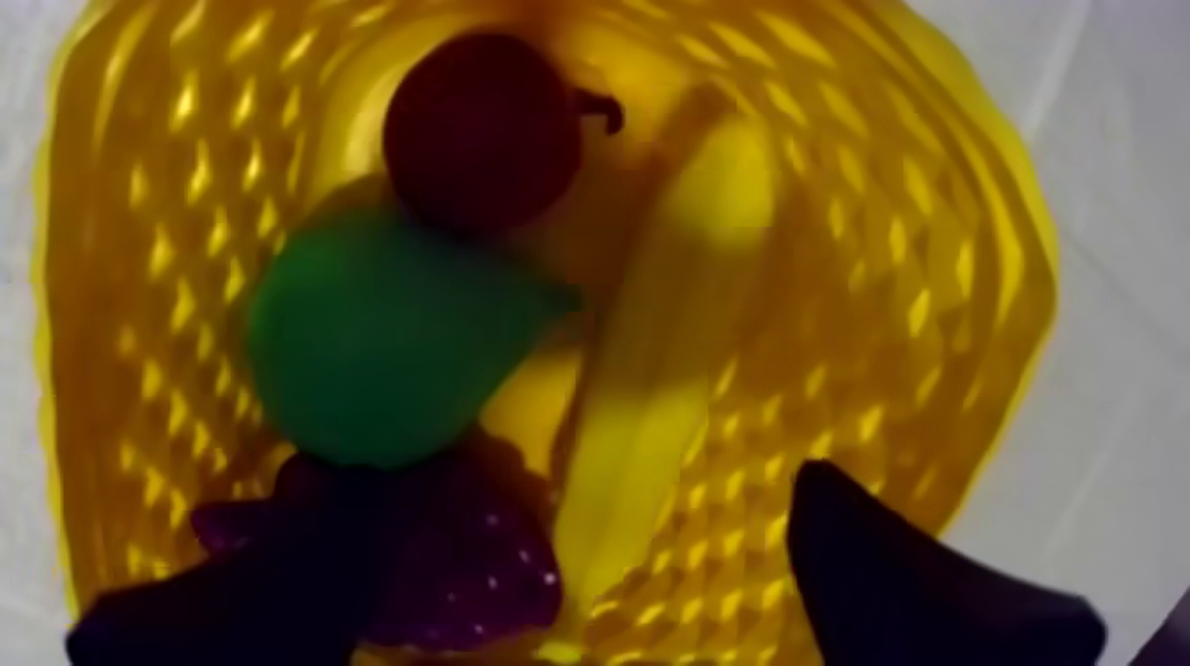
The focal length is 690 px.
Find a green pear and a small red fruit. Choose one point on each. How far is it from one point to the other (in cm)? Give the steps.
Green pear: at (381, 337), depth ≈ 14.2 cm
Small red fruit: at (484, 130), depth ≈ 14.0 cm
Difference in the image plane ≈ 4.9 cm
Depth difference = 14.2 − 14.0 = 0.2 cm
Distance = √(difference in the image plane² + depth difference²) = √(4.9² + 0.2²) = 4.9 cm
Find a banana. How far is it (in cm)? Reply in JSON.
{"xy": [664, 355], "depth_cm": 18.6}
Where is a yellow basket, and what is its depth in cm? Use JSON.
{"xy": [919, 266], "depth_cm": 15.0}
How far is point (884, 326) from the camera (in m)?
0.16
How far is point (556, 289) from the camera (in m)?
0.19
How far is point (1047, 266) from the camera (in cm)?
11.2
